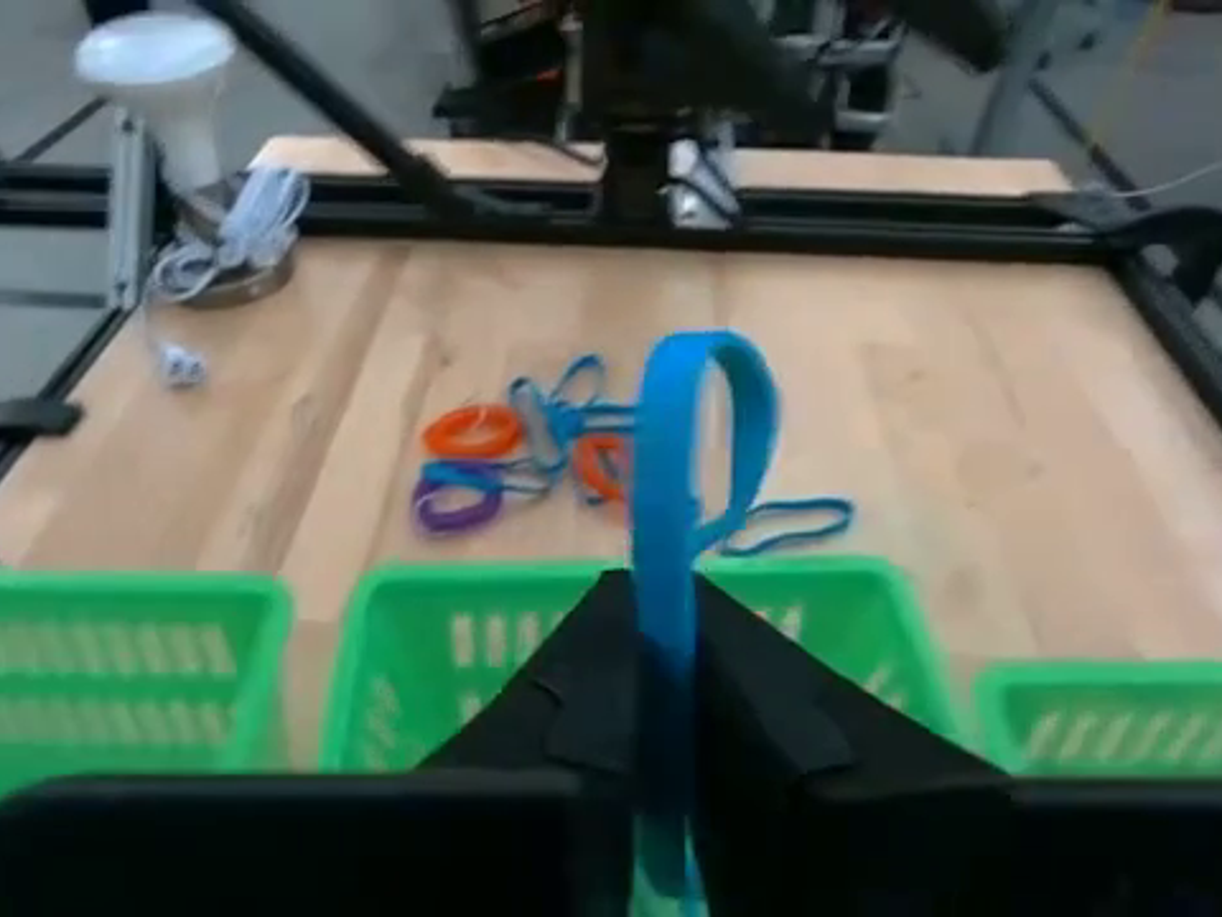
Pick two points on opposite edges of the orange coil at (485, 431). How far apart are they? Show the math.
Physical span ≈ 5.9 cm
Endpoints: (423, 431), (523, 431)
Apparent span = 523 − 423 = 100 px
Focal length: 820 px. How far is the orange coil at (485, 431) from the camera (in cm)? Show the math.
Distance from the camera = focal length × physical span / apparent span = 820 × 5.9 / 100 = 48.4 cm
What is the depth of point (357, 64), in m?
2.908
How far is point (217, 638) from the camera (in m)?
0.173
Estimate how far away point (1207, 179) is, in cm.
257.4
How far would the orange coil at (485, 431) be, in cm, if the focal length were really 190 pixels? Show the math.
Distance from the camera = focal length × physical span / apparent span = 190 × 5.9 / 100 = 11.2 cm
